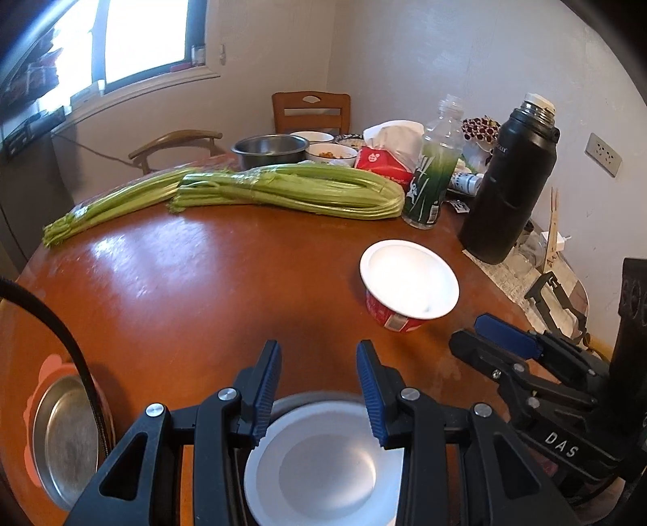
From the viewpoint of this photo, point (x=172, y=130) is 89.2 centimetres away.
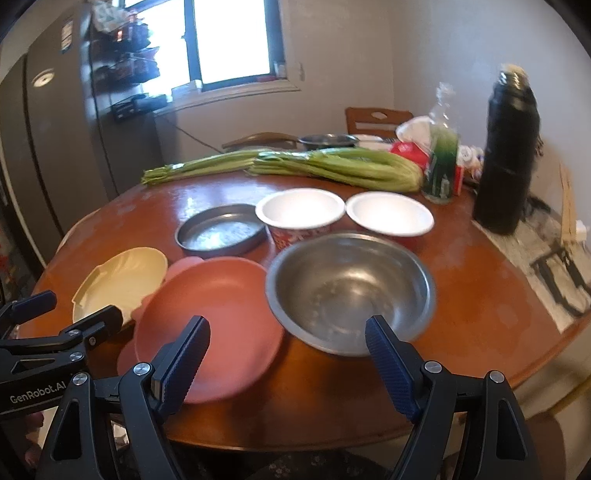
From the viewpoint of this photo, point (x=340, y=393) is 15.0 centimetres away.
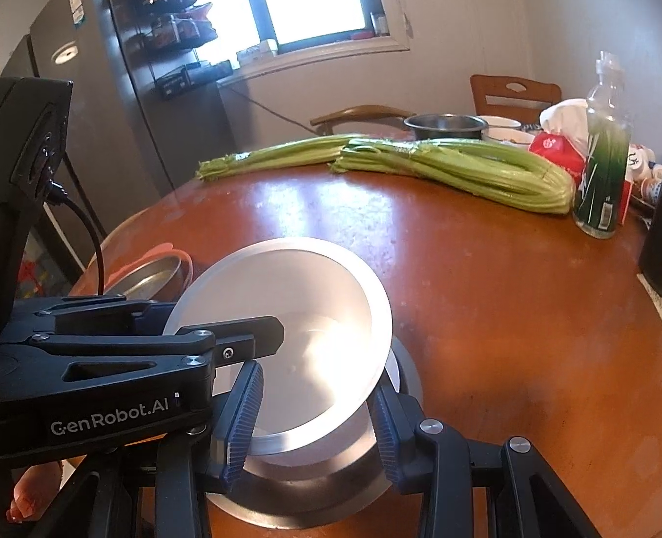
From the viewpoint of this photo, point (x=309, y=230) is 38.1 centimetres away.
